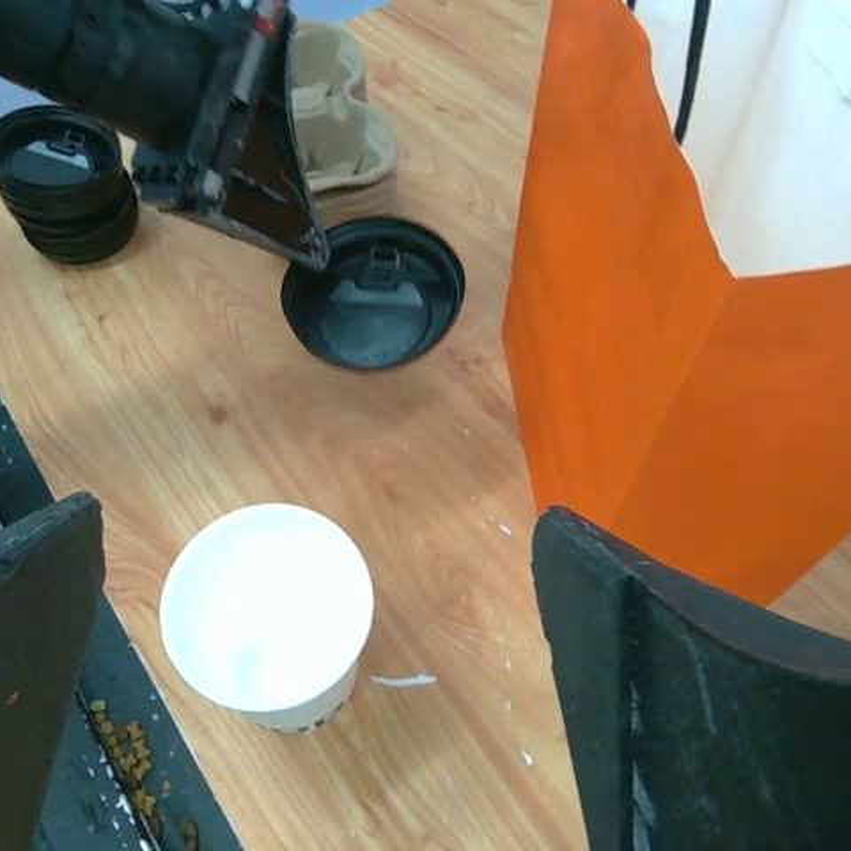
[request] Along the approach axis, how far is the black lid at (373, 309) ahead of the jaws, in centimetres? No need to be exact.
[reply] about 21 cm
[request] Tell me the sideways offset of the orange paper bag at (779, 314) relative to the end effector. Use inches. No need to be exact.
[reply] 5 in right
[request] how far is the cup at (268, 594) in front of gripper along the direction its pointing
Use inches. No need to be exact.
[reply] about 4 in
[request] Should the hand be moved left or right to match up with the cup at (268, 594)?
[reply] left
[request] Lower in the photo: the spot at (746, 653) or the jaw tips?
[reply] the spot at (746, 653)
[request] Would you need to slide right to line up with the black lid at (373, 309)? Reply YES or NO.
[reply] YES
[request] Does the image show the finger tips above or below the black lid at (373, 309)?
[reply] below
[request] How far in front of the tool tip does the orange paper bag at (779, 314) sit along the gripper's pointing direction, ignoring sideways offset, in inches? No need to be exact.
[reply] about 3 in
